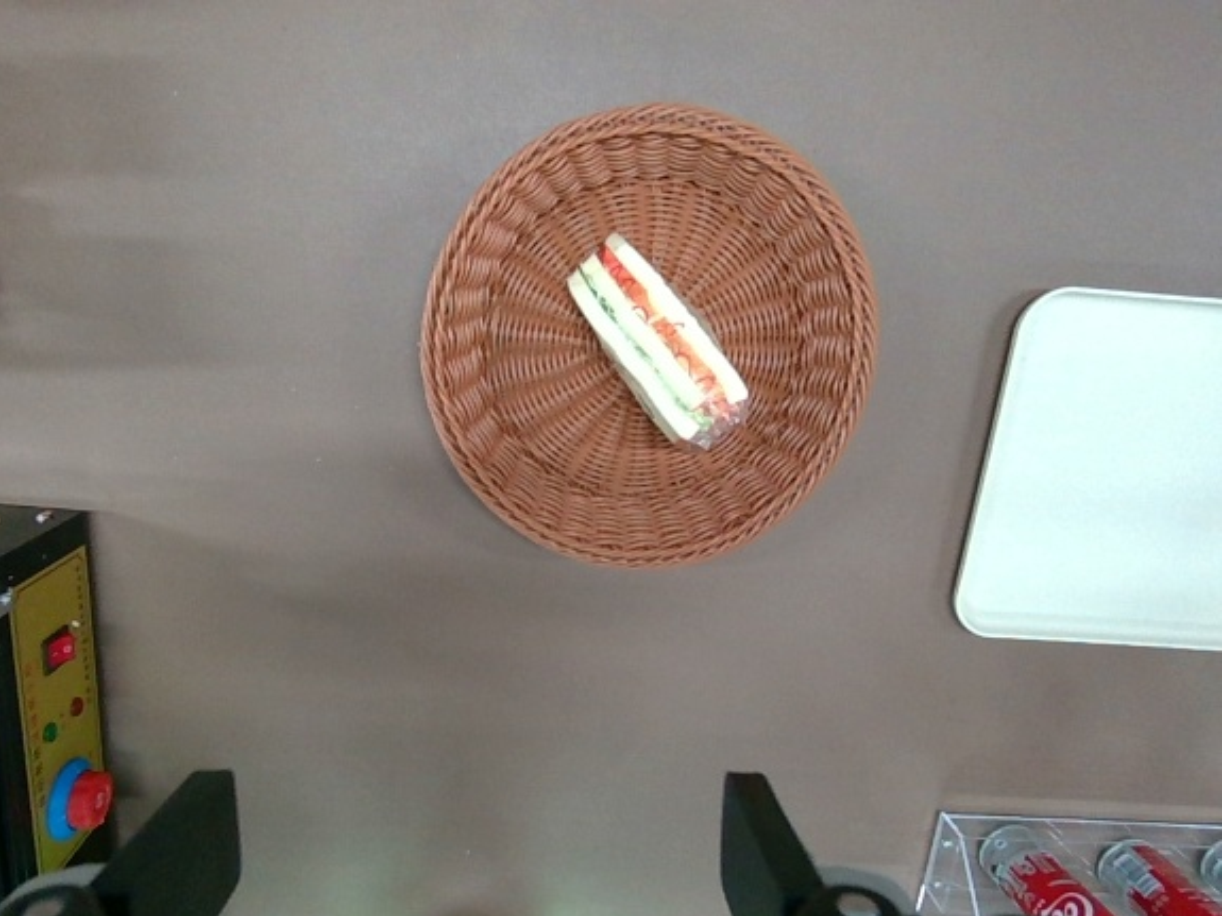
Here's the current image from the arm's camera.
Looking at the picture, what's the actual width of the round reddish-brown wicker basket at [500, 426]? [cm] 29.3 cm
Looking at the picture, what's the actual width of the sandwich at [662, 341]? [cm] 5.5 cm
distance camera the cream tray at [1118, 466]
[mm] 614 mm
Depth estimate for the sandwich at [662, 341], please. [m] 0.490 m
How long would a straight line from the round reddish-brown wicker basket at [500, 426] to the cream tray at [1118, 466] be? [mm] 464 mm
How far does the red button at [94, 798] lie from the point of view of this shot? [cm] 59.9 cm
